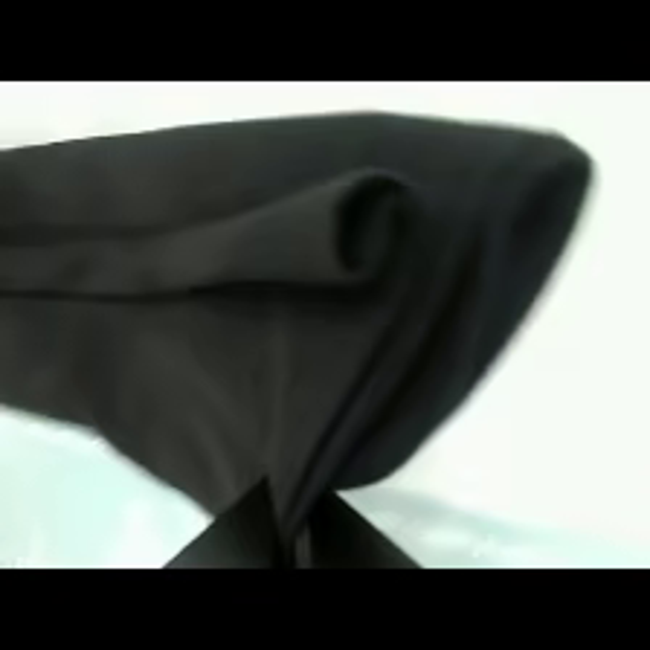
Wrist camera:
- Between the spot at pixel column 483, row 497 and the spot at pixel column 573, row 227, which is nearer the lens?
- the spot at pixel column 573, row 227
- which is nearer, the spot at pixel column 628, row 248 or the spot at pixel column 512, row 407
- the spot at pixel column 628, row 248
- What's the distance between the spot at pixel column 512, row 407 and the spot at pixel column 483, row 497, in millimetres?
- around 47 mm
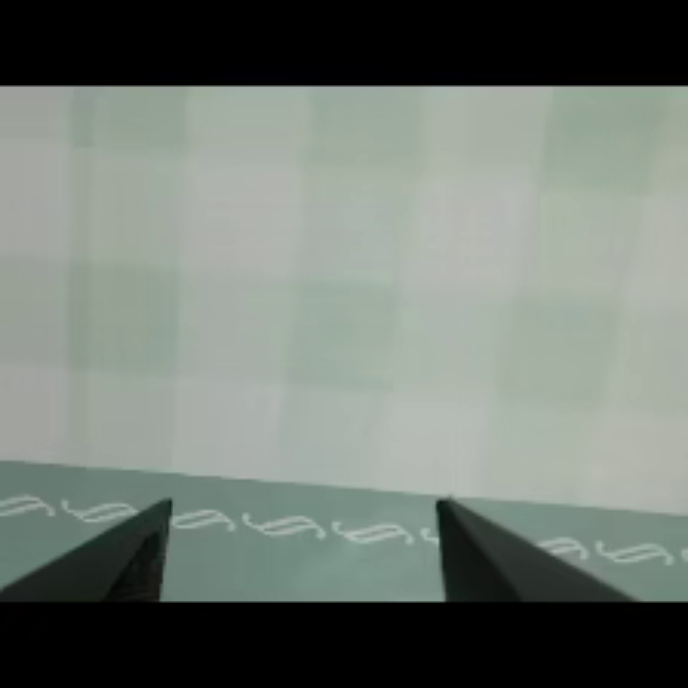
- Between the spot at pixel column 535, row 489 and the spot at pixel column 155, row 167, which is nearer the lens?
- the spot at pixel column 155, row 167
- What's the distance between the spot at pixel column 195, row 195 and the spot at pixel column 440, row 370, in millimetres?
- around 117 mm
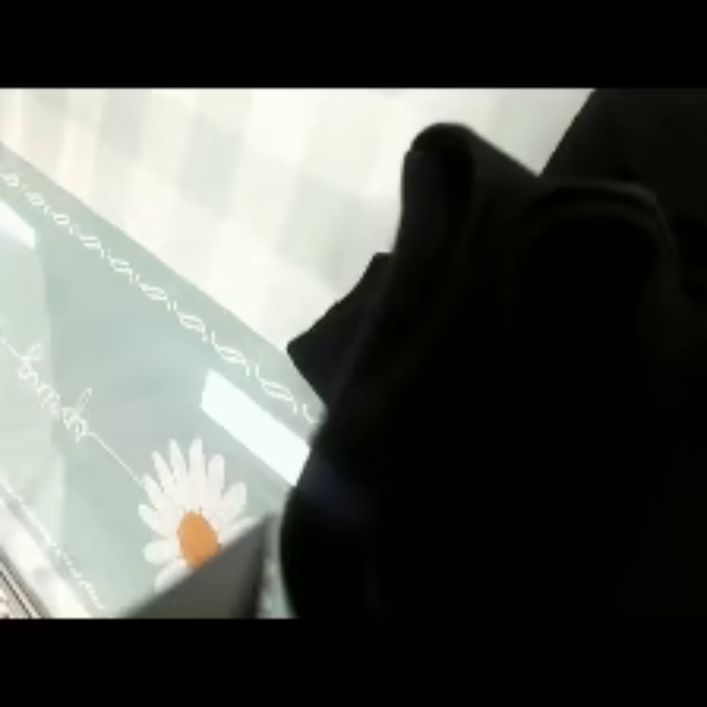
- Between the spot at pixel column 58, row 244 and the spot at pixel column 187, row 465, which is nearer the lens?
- the spot at pixel column 187, row 465
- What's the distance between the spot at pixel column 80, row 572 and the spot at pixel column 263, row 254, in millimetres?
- around 322 mm
